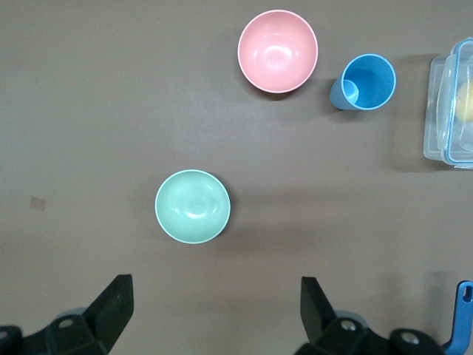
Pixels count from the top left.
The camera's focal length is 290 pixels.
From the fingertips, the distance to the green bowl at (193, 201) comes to 40.4 cm.
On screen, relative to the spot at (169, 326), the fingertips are higher.
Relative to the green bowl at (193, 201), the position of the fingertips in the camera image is lower.
